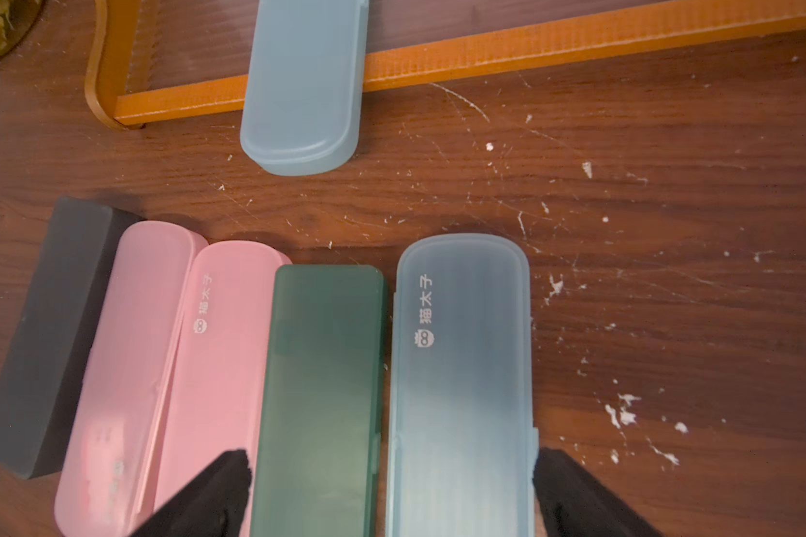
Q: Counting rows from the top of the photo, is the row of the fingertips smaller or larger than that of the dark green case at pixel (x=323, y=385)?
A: larger
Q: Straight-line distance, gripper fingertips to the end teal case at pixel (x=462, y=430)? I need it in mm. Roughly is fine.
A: 90mm
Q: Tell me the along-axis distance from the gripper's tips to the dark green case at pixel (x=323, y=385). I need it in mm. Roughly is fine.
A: 83mm
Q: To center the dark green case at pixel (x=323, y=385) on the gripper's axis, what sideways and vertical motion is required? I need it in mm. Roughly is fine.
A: left by 32mm and down by 46mm
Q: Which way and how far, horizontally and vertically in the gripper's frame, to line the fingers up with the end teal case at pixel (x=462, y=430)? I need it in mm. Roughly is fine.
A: right by 44mm and down by 52mm
